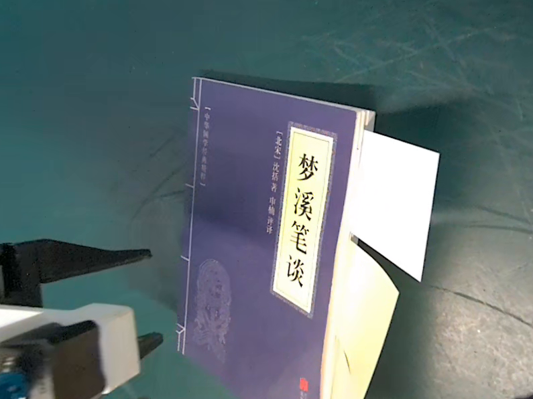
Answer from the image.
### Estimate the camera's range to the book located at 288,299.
26.0 cm, roughly.

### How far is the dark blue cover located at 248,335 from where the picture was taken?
Close to 28.1 cm.

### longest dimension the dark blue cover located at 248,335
close to 18.2 cm

